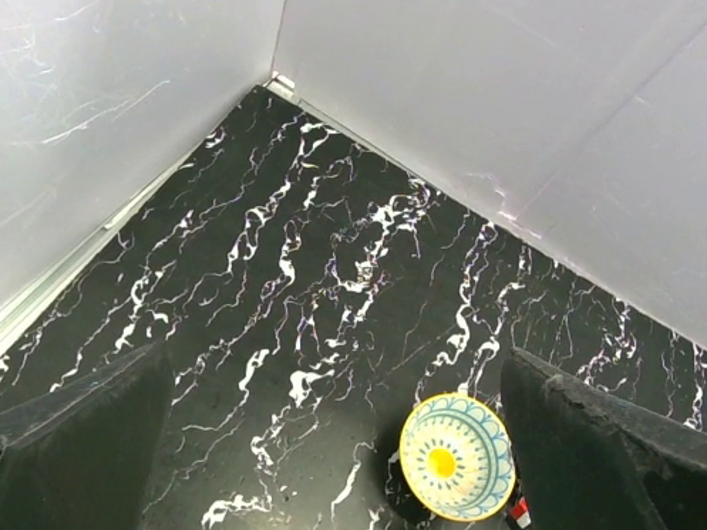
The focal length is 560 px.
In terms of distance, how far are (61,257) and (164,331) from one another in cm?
13.4

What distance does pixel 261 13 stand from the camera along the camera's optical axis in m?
0.678

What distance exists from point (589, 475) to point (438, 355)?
55.9 cm

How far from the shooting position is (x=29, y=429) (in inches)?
3.42

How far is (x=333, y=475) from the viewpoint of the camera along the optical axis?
0.542 metres

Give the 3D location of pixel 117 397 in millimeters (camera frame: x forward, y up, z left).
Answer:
(111, -27, 48)

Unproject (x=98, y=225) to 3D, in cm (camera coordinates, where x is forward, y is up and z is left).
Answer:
(60.7, 4.4, 28.0)

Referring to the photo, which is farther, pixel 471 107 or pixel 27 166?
pixel 471 107

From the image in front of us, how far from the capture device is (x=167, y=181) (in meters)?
0.655

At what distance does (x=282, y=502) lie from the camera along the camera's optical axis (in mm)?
515

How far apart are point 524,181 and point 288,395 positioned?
0.412 metres

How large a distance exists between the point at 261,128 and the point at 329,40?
0.465 feet

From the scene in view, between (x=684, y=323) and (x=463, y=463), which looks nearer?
(x=463, y=463)

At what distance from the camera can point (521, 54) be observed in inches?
24.74

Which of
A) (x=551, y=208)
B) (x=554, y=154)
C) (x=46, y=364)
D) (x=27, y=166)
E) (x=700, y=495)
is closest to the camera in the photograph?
(x=700, y=495)

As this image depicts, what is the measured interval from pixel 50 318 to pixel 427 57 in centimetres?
51.0

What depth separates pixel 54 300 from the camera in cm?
54.7

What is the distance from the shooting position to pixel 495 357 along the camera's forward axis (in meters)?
0.668

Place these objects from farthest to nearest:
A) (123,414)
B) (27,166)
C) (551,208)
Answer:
(551,208), (27,166), (123,414)

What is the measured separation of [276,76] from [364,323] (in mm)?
390

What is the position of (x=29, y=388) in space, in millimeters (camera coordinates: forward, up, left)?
(500, -114, 300)

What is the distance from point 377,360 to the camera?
61.9 cm

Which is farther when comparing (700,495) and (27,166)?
(27,166)
